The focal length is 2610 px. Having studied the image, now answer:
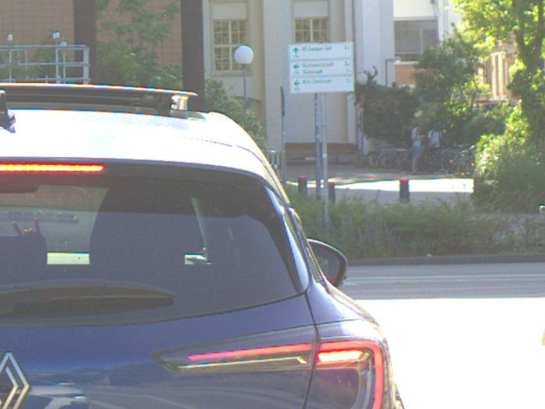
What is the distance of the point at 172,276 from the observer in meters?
5.14

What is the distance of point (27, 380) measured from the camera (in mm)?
4986

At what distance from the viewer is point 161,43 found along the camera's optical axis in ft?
219

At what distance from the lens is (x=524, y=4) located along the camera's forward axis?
3146 inches

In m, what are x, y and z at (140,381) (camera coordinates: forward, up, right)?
(4.91, -0.33, -0.25)

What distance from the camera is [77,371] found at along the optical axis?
486cm

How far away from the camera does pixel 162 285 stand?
5008mm

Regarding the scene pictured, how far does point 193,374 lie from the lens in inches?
193

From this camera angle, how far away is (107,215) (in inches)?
198

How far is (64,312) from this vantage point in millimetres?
4907

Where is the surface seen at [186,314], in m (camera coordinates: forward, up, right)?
(5.02, -0.21, -0.16)

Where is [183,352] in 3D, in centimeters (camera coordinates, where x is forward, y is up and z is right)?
(493, -28, -17)
